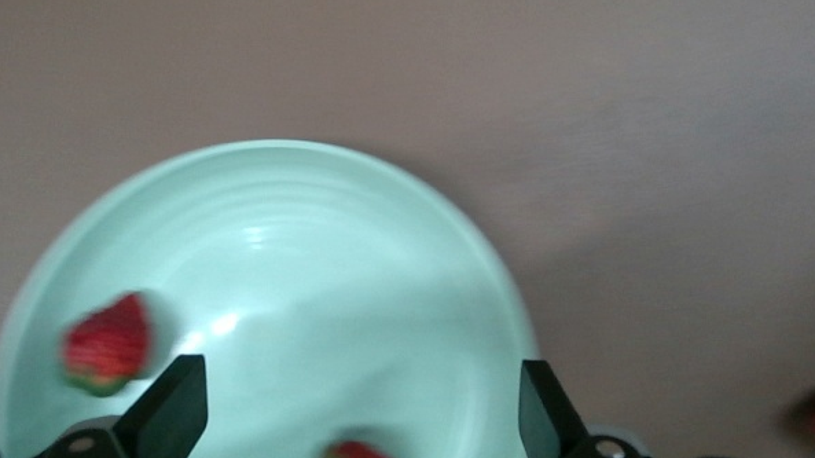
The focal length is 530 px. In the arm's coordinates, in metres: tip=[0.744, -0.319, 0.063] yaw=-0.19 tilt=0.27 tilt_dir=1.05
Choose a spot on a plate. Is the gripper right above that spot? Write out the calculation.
Plate: pixel (348, 308)
Going straight down, the gripper lands at: (361, 359)
Gap right in the image ≈ -0.006 m
Gap up in the image ≈ 0.020 m
Image right, in the arm's axes = (cos(yaw), sin(yaw)) = (cos(-0.19), sin(-0.19)) = (0.982, -0.189)
Image up, in the arm's axes = (-sin(yaw), cos(yaw)) = (0.189, 0.982)
Move = gap right · image right + gap up · image up = -0.006 · (0.982, -0.189) + 0.020 · (0.189, 0.982) = (-0.002, 0.021) m
Target = tip + move = (0.744, -0.319) + (-0.002, 0.021) = (0.742, -0.298) m
Distance to move = √((-0.002)² + 0.021²) = 0.021 m
Lined up (within 0.02 m)? 0.021 ≥ 0.02, so no
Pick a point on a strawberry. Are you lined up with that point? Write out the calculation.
Strawberry: pixel (107, 345)
Going straight down, the gripper lands at: (361, 359)
Gap right in the image ≈ -0.092 m
Gap up in the image ≈ 0.010 m
Image right, in the arm's axes = (cos(yaw), sin(yaw)) = (cos(-0.19), sin(-0.19)) = (0.982, -0.189)
Image up, in the arm's axes = (-sin(yaw), cos(yaw)) = (0.189, 0.982)
Move = gap right · image right + gap up · image up = -0.092 · (0.982, -0.189) + 0.010 · (0.189, 0.982) = (-0.088, 0.027) m
Target = tip + move = (0.744, -0.319) + (-0.088, 0.027) = (0.656, -0.292) m
Distance to move = √((-0.088)² + 0.027²) = 0.092 m
Lined up (within 0.02 m)? 0.092 ≥ 0.02, so no
